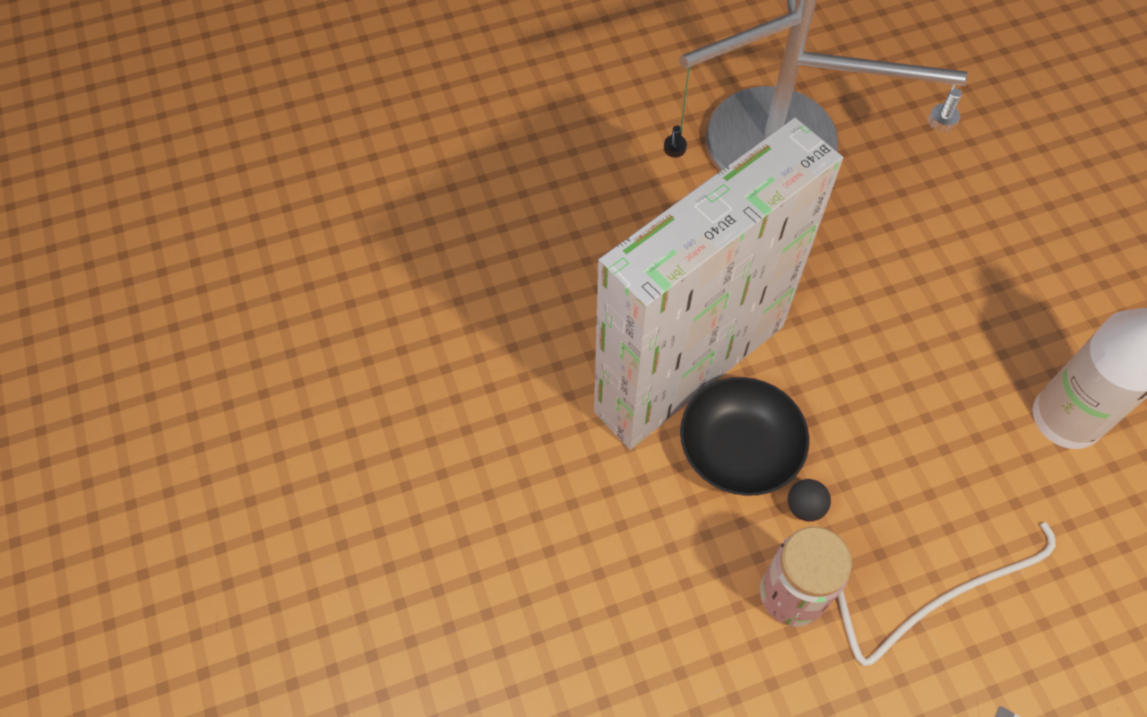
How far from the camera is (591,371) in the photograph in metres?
1.050

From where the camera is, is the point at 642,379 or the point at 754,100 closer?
the point at 642,379

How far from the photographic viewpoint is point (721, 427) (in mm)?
1016

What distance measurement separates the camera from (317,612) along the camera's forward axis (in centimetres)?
93.9

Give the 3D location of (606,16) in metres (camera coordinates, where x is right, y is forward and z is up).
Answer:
(0.040, 1.275, 0.421)

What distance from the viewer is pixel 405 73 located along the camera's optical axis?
123.4 centimetres

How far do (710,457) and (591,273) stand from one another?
24.0cm

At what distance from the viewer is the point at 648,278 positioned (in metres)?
0.773

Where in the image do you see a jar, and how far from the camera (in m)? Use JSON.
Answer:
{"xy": [806, 575], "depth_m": 0.838}

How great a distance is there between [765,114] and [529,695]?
2.262ft

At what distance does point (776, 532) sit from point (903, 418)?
18.0cm

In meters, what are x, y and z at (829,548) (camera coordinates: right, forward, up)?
(0.210, 0.849, -0.156)

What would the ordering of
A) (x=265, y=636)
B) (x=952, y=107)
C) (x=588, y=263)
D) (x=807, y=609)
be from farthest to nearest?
(x=588, y=263) → (x=952, y=107) → (x=265, y=636) → (x=807, y=609)

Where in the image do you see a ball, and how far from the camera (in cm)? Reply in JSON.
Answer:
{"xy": [809, 500], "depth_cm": 94.5}

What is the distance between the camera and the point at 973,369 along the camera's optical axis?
104.8 cm

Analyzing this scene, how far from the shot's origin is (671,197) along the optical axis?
1149 millimetres

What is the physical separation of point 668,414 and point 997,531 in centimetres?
32.6

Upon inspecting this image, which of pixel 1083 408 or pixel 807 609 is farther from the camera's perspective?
pixel 1083 408

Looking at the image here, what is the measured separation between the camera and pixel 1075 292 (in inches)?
42.90
